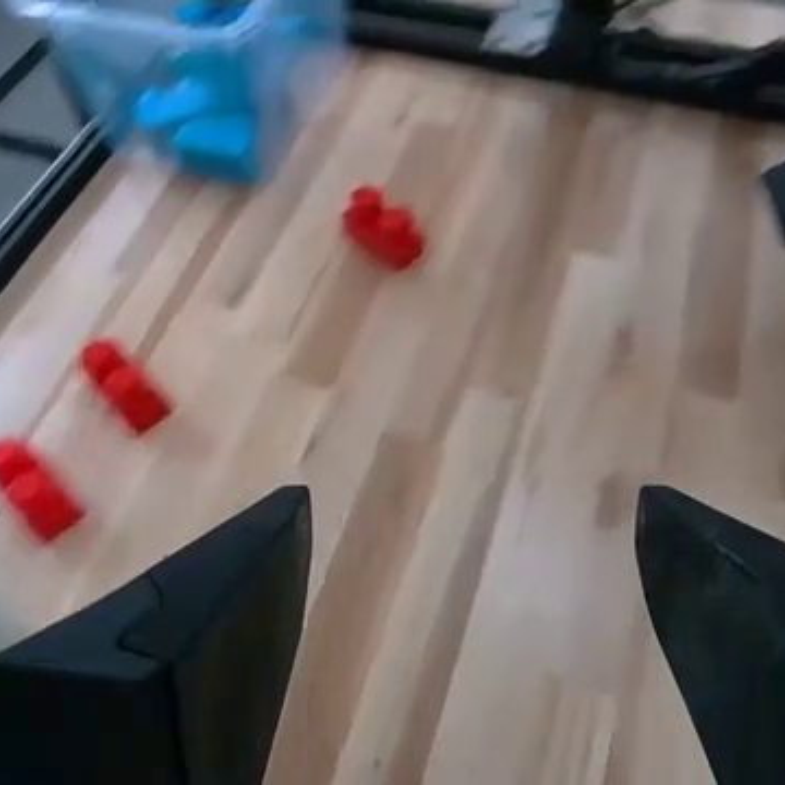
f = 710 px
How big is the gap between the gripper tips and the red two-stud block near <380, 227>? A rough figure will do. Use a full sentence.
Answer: Measured from the fingertips, the red two-stud block near <380, 227> is 0.44 m away.
